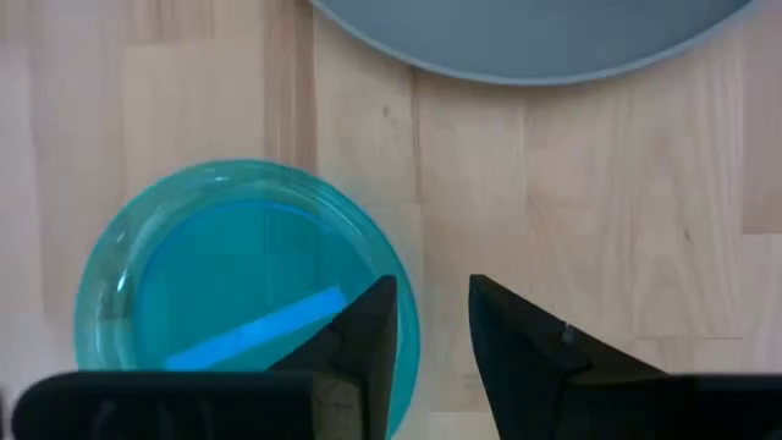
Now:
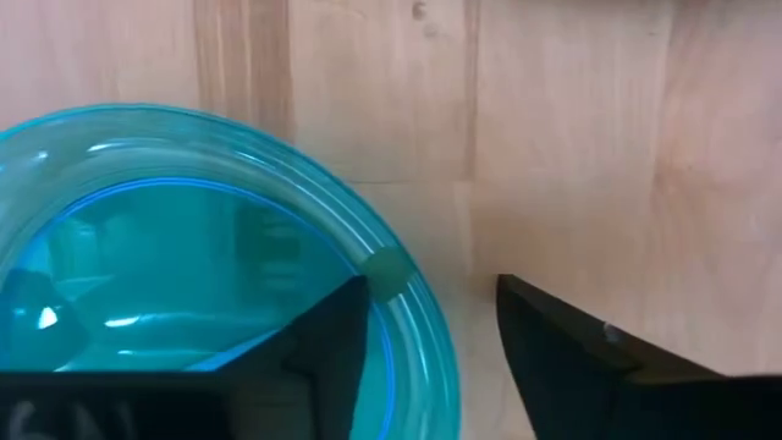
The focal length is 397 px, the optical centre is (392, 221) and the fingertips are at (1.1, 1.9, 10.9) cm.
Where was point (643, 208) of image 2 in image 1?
[521, 215]
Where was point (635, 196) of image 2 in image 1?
[516, 209]
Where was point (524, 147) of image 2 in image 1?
[449, 183]
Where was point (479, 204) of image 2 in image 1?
[426, 216]
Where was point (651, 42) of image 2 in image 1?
[514, 123]
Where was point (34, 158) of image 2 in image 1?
[178, 190]
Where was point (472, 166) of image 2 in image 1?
[420, 195]
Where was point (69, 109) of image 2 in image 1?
[197, 164]
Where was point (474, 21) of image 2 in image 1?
[416, 115]
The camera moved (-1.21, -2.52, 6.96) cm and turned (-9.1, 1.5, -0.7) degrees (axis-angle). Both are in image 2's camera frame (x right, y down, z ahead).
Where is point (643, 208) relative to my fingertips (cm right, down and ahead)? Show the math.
Match in image 1: (521, 215)
Lens distortion: small
Without the rotation = (521, 215) rotated by (9.1, -1.5, 0.7) degrees = (512, 153)
Shift in x = 512 - 643 = -131 px
Pixels from centre = 512 - 392 = 120 px
Depth = (focal length · move right - pixels from centre · move ahead) / shift = (397 · (-1.21) - 120 · 6.96) / (-131) = (-480.37 - 835.2) / (-131) = -1315.57 / (-131) = 10.0 cm
Right of the camera = (x - centre x) · depth / focal length = (643 - 392) · 10.0 / 397 = 6.3 cm
Down from the camera = (y - centre y) · depth / focal length = (208 - 221) · 10.0 / 397 = -0.3 cm
From the fingertips = (right, down, depth) - fingertips = (6.3, -0.3, 10.0) - (1.1, 1.9, 10.9) = (5.2, -2.2, -0.9) cm
Between the fingers? no
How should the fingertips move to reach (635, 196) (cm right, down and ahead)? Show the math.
Match in image 1: (516, 209)
Lens distortion: small
Without the rotation = (516, 209) rotated by (9.1, -1.5, 0.7) degrees = (507, 147)
Shift in x = 507 - 635 = -128 px
Pixels from centre = 507 - 392 = 115 px
Depth = (focal length · move right - pixels from centre · move ahead) / shift = (397 · (-1.21) - 115 · 6.96) / (-128) = (-480.37 - 800.4) / (-128) = -1280.77 / (-128) = 10.0 cm
Right of the camera = (x - centre x) · depth / focal length = (635 - 392) · 10.0 / 397 = 6.1 cm
Down from the camera = (y - centre y) · depth / focal length = (196 - 221) · 10.0 / 397 = -0.6 cm
From the fingertips = (right, down, depth) - fingertips = (6.1, -0.6, 10.0) - (1.1, 1.9, 10.9) = (5.0, -2.5, -0.9) cm
Between the fingers? no
